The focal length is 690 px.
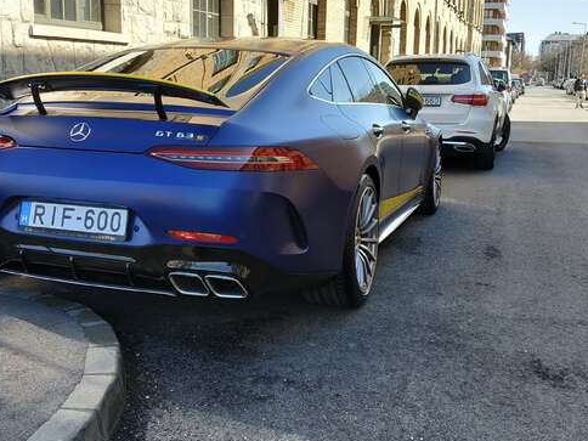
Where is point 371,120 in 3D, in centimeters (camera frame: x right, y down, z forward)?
(49, -63, 439)

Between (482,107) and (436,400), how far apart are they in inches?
287

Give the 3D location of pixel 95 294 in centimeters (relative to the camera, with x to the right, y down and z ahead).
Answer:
(-123, 46, 424)

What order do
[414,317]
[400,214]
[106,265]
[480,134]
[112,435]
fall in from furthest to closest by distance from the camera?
[480,134] > [400,214] > [414,317] > [106,265] > [112,435]

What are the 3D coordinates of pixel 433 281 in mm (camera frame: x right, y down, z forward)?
(950, 415, 4808)

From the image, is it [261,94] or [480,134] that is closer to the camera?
[261,94]

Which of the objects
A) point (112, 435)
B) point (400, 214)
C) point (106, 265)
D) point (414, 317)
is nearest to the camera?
point (112, 435)

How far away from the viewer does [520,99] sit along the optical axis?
55.6 m

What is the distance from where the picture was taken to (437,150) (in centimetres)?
694

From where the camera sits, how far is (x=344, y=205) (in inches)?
144

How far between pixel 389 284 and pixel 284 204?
1733 millimetres

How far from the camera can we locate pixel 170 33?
40.1 feet

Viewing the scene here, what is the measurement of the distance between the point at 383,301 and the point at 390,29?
26459 millimetres

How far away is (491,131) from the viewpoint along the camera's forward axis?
1005 cm

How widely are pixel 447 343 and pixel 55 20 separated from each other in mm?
8324

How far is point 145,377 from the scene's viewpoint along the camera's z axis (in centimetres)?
316

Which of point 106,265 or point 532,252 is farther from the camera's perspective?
point 532,252

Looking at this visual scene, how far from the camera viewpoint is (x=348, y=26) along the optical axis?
2442 centimetres

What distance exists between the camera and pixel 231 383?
3136 millimetres

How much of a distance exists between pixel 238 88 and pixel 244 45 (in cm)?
81

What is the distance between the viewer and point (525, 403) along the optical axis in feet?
9.97

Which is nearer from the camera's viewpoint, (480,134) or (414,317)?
(414,317)

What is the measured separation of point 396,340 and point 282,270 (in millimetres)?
828
